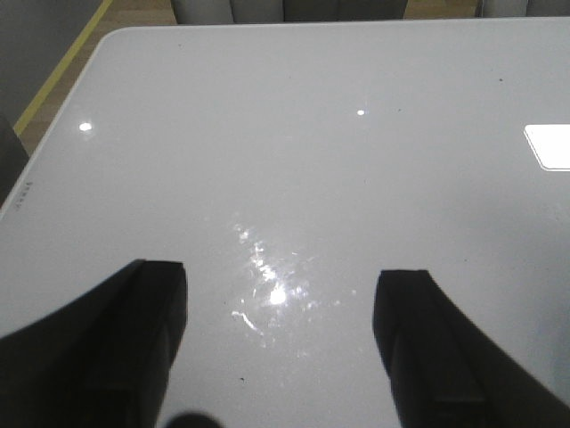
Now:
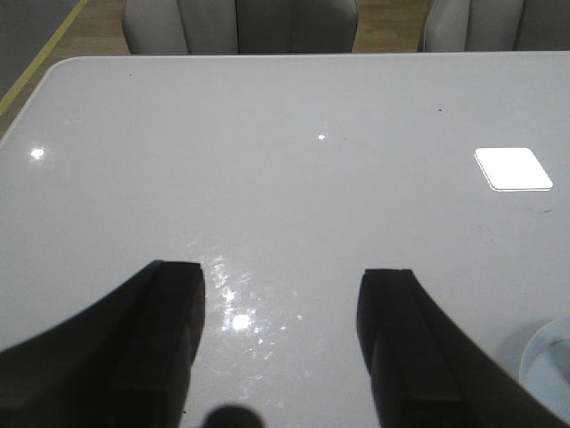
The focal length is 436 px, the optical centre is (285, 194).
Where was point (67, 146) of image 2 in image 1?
[118, 117]
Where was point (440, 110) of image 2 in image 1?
[501, 79]
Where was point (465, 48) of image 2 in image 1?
[527, 12]
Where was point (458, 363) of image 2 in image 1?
on the gripper
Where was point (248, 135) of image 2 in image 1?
[294, 106]
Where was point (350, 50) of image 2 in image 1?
[401, 16]
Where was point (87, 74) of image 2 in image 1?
[136, 45]
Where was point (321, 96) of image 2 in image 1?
[370, 65]
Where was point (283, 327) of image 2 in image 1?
[331, 300]
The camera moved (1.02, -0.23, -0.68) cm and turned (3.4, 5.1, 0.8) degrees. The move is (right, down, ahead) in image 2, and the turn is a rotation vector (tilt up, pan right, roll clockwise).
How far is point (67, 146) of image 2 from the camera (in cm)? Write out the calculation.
In image 1: (118, 117)
Lens distortion: small
Corrected for the turn = (118, 117) rotated by (-3.4, -5.1, -0.8) degrees = (73, 144)
Disparity in x = 73 - 67 = 6 px, too small to triangulate
Depth by eye ≈ 59.5 cm
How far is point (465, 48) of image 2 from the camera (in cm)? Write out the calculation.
In image 1: (527, 12)
Lens distortion: small
Corrected for the turn = (527, 12) rotated by (-3.4, -5.1, -0.8) degrees = (472, 46)
Disparity in x = 472 - 465 = 7 px, too small to triangulate
Depth by eye ≈ 95.7 cm
